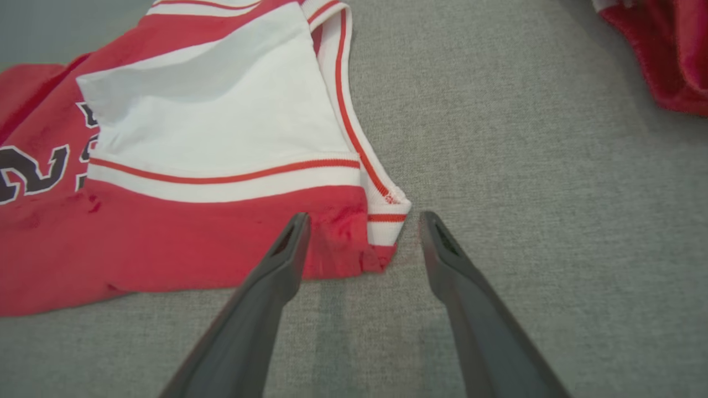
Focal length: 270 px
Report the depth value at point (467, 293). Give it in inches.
2.9 in or so.
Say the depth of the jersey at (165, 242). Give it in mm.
Roughly 140 mm from the viewpoint.
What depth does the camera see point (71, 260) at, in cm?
It's roughly 15.3 cm from the lens.
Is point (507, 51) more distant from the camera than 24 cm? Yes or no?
No.
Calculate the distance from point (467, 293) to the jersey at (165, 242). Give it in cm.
My estimate is 14.5 cm.
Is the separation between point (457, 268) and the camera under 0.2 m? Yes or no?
Yes.
